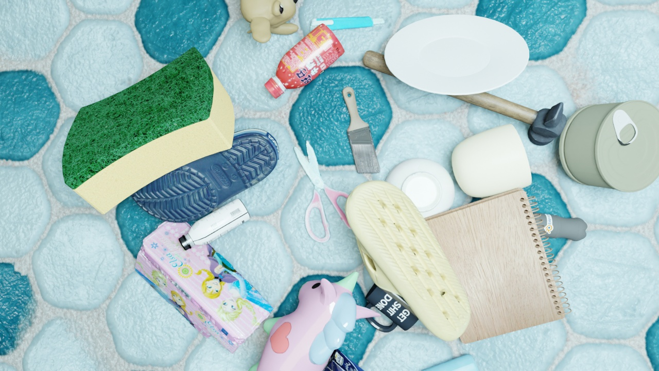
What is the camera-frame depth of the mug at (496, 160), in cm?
72.1
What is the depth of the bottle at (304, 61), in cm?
76.9
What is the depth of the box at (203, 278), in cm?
78.9
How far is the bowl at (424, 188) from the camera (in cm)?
74.0
